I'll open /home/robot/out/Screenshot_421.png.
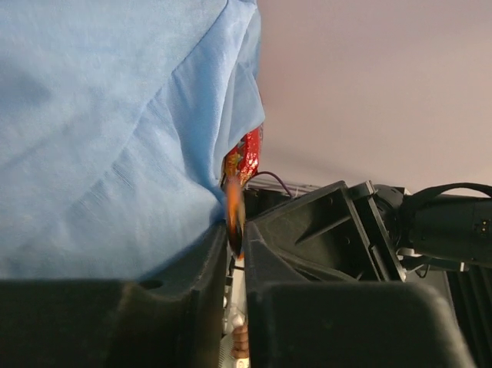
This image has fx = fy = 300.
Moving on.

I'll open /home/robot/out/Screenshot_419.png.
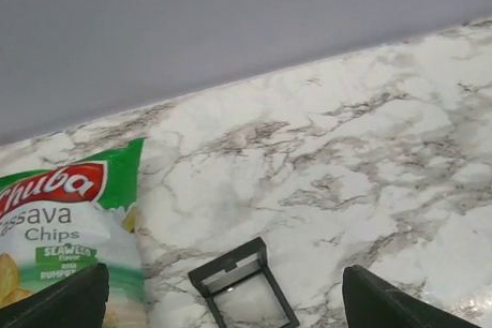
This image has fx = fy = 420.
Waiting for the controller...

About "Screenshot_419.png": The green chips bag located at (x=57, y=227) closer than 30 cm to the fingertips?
yes
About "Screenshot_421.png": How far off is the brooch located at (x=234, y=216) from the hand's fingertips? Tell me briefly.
Straight-line range from the fingertips to the brooch located at (x=234, y=216): 0.5 cm.
